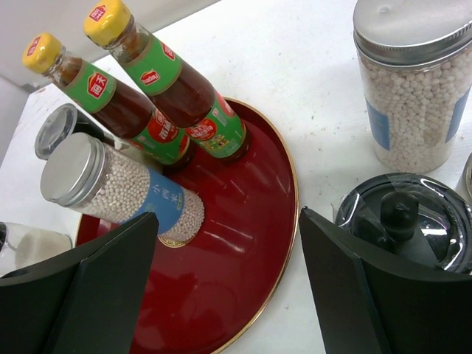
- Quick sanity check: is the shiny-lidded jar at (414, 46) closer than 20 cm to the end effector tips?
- Yes.
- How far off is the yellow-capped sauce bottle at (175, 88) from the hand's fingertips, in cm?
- 13.3 cm.
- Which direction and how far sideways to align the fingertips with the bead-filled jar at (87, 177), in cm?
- 10.2 cm left.
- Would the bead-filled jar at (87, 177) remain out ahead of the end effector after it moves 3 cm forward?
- Yes.
